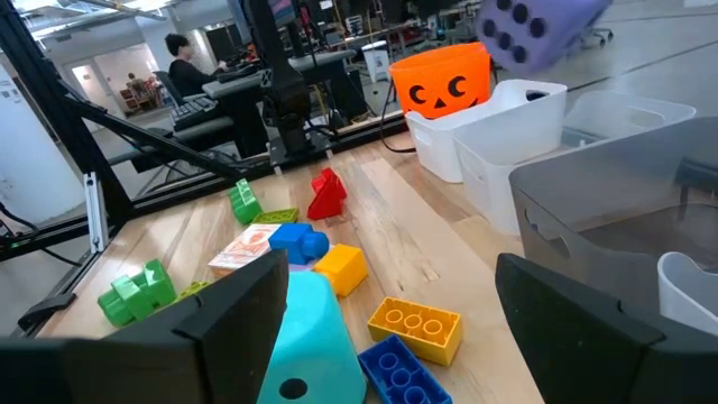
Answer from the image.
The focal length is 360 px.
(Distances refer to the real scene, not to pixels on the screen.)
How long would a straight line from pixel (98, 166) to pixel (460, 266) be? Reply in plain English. About 647 mm apart.
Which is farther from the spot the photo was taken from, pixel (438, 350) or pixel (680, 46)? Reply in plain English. Pixel (680, 46).
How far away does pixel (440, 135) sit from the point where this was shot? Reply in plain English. Maybe 465 mm.
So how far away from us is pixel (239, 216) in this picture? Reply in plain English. I'd estimate 541 mm.
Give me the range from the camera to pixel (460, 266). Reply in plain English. Maybe 350 mm.
